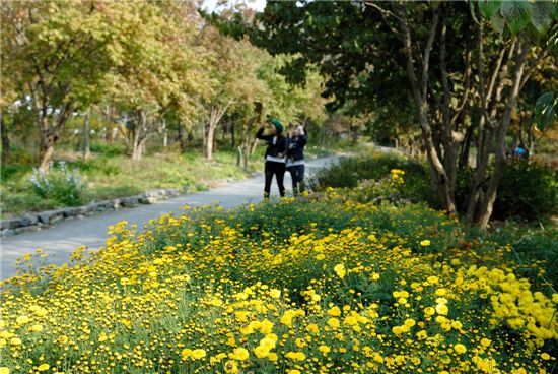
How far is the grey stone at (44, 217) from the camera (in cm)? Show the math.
Opposite edges: (37, 215), (52, 215)
Actual span ≈ 29.8 cm
Span in pixels = 52 − 37 = 15 px
Focal length ≈ 490 px
Distance = focal length × actual span ÷ span in pixels = 490 × 29.8 ÷ 15 = 973.5 cm
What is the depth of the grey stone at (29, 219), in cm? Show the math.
Opposite edges: (20, 219), (37, 219)
Actual span ≈ 31.9 cm
Span in pixels = 37 − 20 = 17 px
Distance = focal length × actual span ÷ span in pixels = 490 × 31.9 ÷ 17 = 919.5 cm
